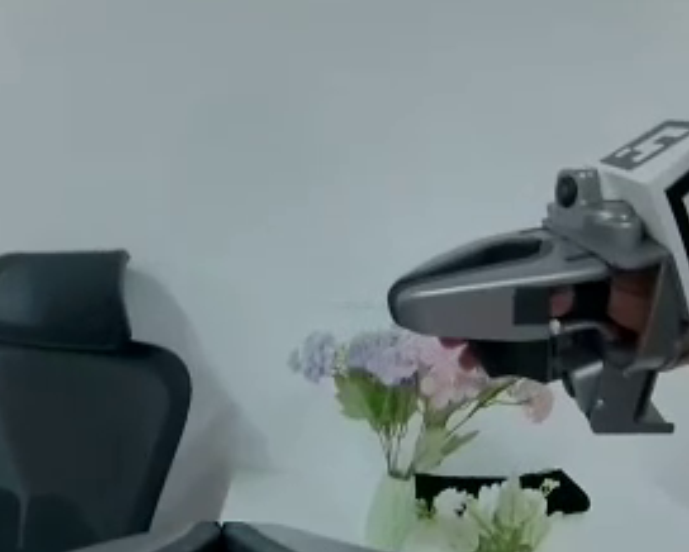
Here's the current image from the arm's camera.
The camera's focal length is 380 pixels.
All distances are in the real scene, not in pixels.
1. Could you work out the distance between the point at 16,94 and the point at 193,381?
69.1 centimeters
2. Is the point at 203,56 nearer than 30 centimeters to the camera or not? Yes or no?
no
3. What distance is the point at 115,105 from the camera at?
59.6 centimeters
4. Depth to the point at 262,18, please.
63.0 centimeters
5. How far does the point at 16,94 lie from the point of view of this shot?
56.4 centimeters
